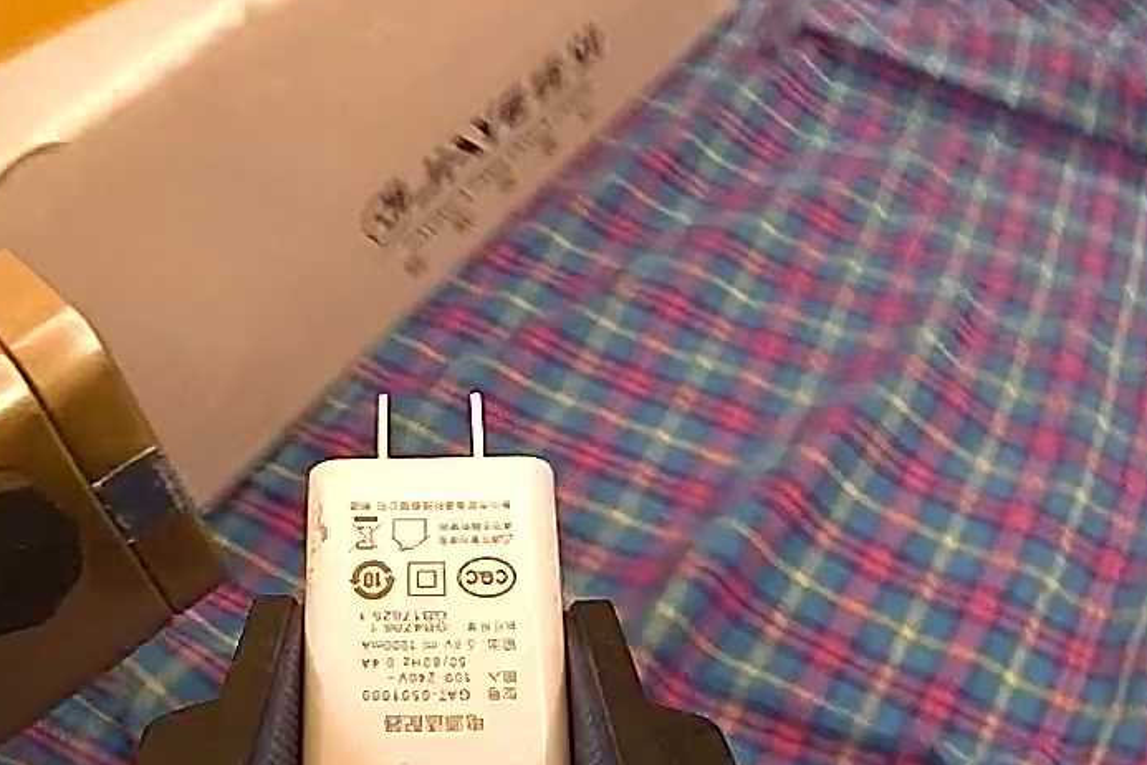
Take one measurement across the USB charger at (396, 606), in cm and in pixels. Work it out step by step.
Real size ~ 3.0 cm
Opposite edges: (303, 606), (565, 606)
Size in the image = 565 - 303 = 262 px
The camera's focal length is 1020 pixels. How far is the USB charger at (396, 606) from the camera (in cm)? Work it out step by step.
Distance = focal length * real size / size in the image = 1020 * 3.0 / 262 = 11.7 cm
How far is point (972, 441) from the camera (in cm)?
24.3
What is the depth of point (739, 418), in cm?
26.5
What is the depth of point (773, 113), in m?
0.33
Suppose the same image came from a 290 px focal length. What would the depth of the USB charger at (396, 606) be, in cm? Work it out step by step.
Distance = focal length * real size / size in the image = 290 * 3.0 / 262 = 3.3 cm
